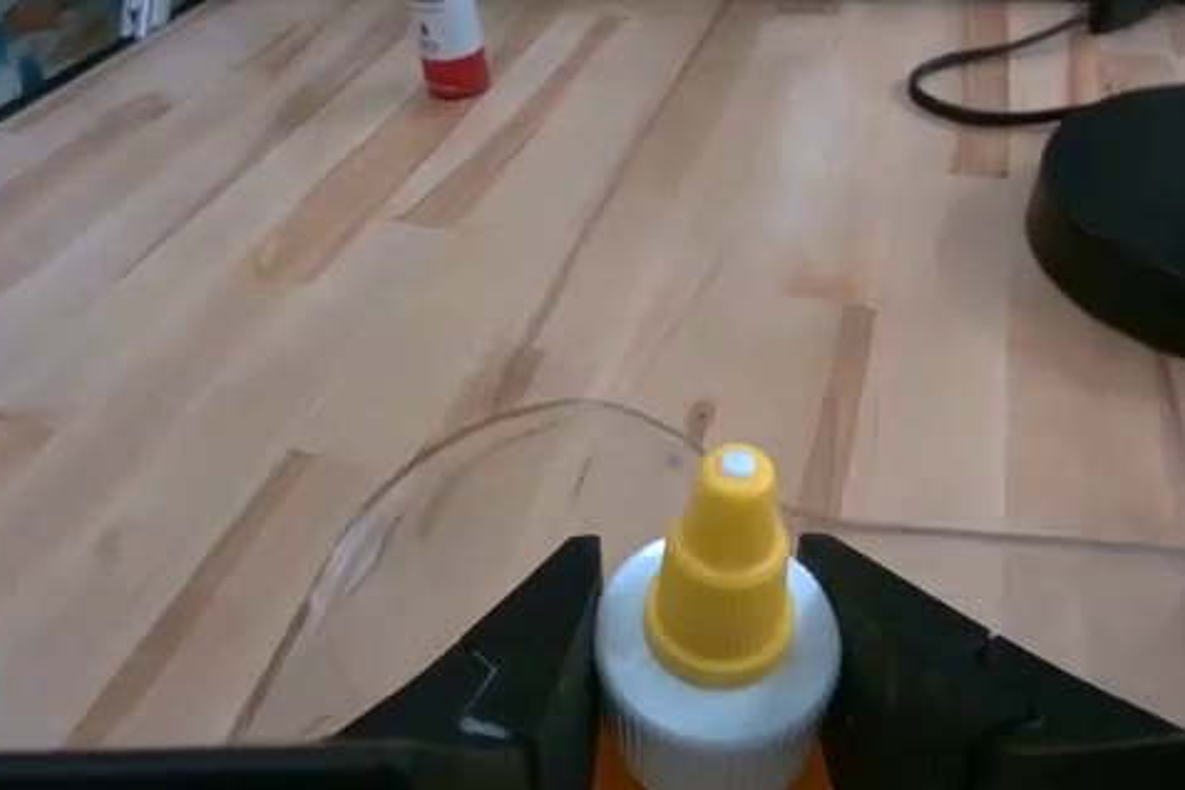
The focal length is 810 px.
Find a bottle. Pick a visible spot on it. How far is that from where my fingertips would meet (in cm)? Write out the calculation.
Where the fingertips would meet: pixel (718, 578), depth: about 10.9 cm
Bottle: pixel (719, 642), depth: about 7.8 cm
Forward = object depth - fingertip depth = 7.8 - 10.9 = -3.1 cm
Right of the fingertips: about -0.3 cm
Down from the fingertips: about 0.1 cm
Straight-line distance = sqrt(forward^2 + right^2 + down^2) = sqrt((-3.1)^2 + (-0.3)^2 + 0.1^2) = 3.1 cm
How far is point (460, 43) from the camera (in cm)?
41.3
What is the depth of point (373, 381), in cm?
28.4
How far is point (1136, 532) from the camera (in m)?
0.217
